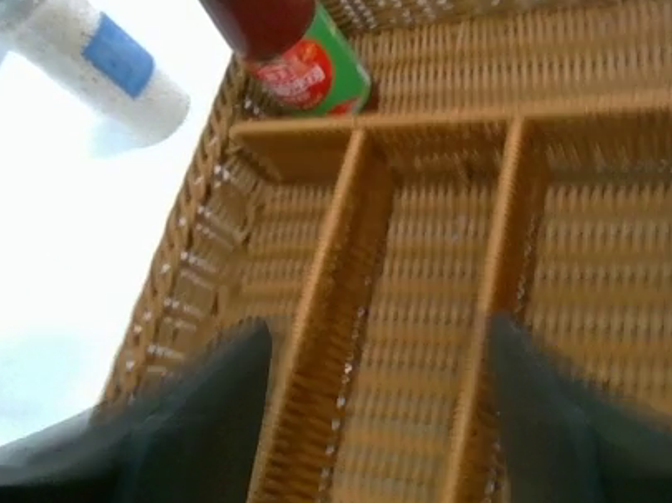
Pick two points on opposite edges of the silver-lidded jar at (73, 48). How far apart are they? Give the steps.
Actual span ≈ 5.3 cm
Edges: (52, 75), (102, 13)
Apparent span = √((102 − 52)² + (75 − 13)²) = 80 px
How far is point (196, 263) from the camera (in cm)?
36.0
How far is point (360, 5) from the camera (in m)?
0.416
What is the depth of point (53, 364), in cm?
44.0
